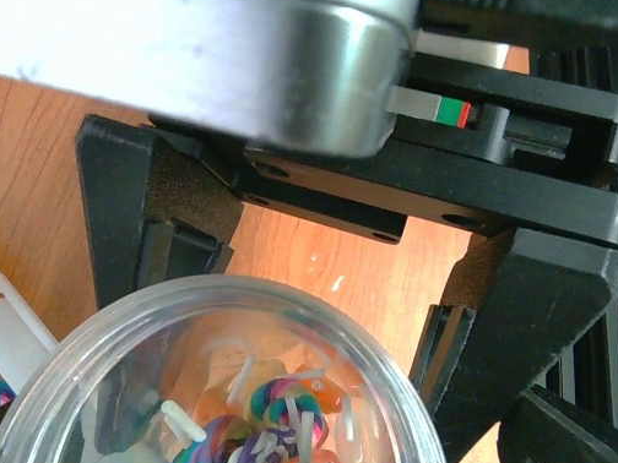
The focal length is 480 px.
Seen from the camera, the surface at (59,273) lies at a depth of 251 mm.
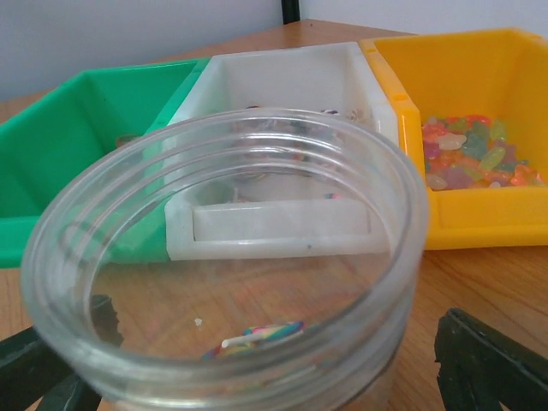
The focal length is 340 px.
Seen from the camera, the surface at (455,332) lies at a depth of 83 mm.
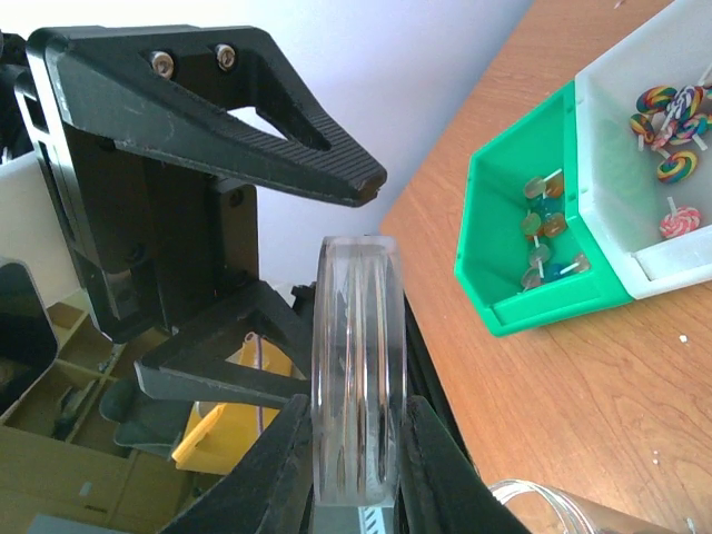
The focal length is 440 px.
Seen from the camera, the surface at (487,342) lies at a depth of 419 mm.
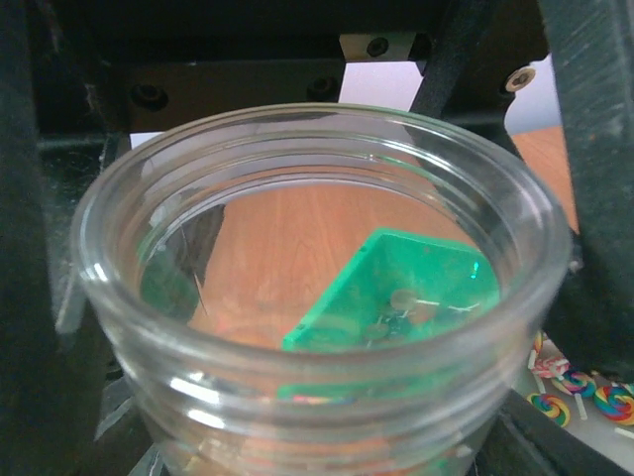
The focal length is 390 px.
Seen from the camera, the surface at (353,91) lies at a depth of 628 mm.
